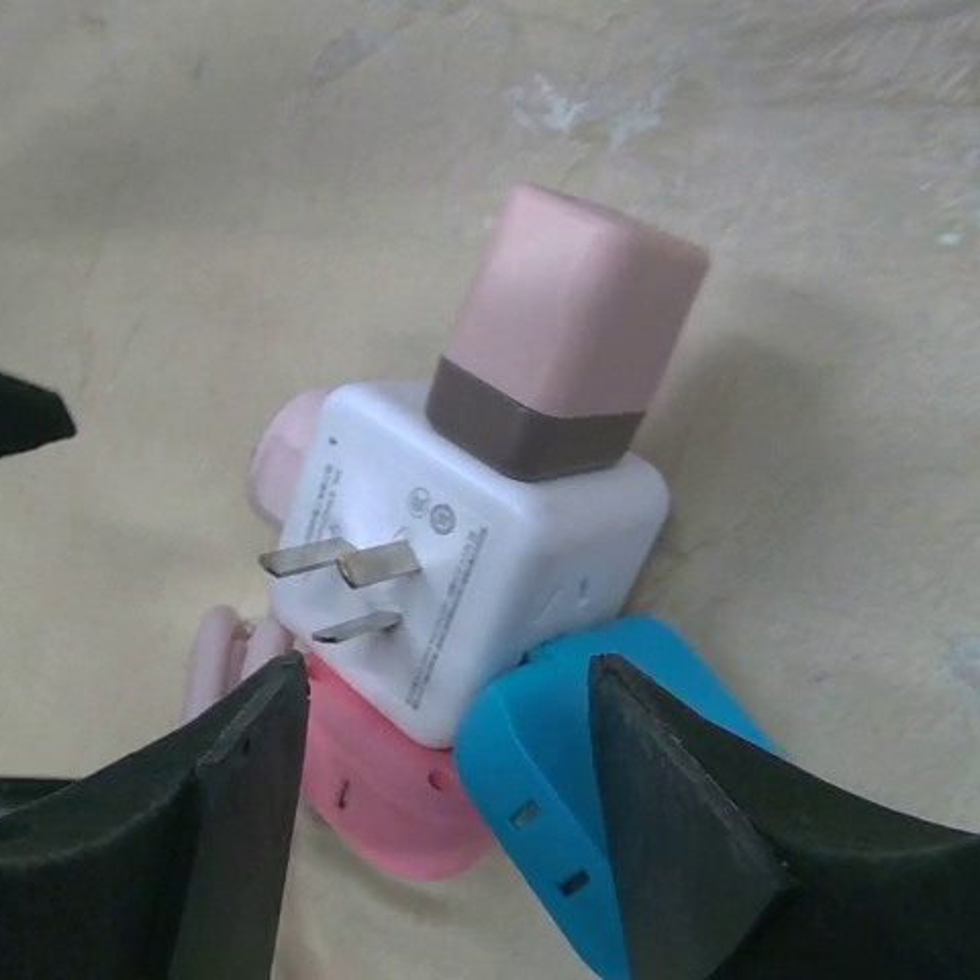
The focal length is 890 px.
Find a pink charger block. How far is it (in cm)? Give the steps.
Position in the image: (568, 327)
Endpoints: (506, 474), (616, 213)
Apparent size = √((616 - 506)² + (474 - 213)²) = 283 px
Physical size ≈ 4.6 cm
Distance from the camera = focal length · physical size / apparent size = 890 · 4.6 / 283 = 14.5 cm
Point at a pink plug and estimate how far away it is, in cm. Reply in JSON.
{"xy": [384, 797], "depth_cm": 16.2}
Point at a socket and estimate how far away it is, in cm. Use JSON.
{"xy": [476, 552], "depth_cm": 15.2}
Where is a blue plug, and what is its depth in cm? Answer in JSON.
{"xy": [578, 797], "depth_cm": 13.6}
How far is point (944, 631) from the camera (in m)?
0.172
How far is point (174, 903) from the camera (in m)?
0.075
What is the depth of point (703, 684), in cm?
17.0
